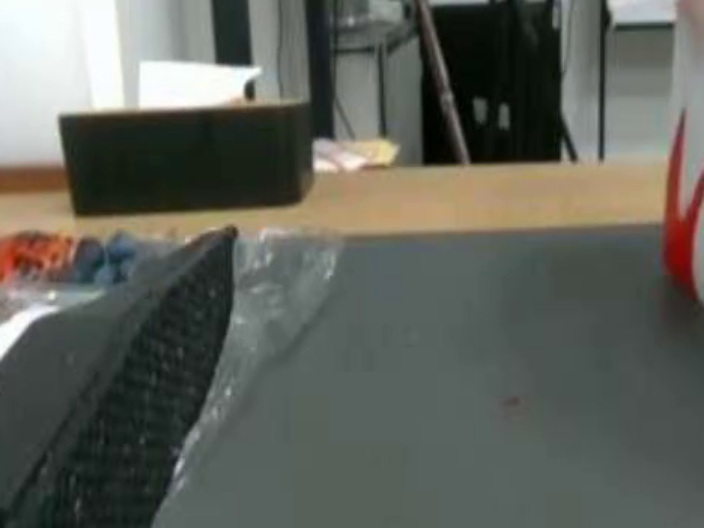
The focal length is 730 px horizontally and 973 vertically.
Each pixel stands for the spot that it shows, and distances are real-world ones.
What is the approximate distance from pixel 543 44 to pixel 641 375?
168.4cm

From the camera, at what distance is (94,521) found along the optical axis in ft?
0.28

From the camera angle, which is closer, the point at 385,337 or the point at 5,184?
the point at 385,337

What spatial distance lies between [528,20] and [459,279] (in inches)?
58.21

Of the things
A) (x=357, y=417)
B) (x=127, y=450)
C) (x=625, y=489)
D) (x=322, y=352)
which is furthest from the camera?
(x=322, y=352)

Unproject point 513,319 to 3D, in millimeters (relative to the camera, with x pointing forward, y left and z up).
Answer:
(458, -104, -28)

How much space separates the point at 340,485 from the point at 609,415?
0.432 feet

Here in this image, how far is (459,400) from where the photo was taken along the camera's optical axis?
1.225 ft

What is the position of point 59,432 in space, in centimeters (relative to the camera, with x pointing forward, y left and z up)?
(8.0, 2.9, -1.3)

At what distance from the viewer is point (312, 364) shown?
0.43m

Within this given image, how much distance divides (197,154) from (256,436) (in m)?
0.43

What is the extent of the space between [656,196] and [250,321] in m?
0.44

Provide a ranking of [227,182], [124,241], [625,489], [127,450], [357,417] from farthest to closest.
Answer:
[227,182] > [124,241] > [357,417] > [625,489] > [127,450]

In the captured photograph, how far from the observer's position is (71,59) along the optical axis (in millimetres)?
900

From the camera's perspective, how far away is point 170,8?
3.339 ft

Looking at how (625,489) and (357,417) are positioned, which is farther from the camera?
(357,417)

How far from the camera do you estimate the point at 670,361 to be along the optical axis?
1.264 ft

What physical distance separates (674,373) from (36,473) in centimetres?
35.9

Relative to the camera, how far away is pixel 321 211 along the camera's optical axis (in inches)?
28.98

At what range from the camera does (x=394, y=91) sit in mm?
2535

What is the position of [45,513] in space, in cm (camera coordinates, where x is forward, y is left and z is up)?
(7.6, 2.8, -1.8)

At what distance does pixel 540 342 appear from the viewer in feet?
1.39
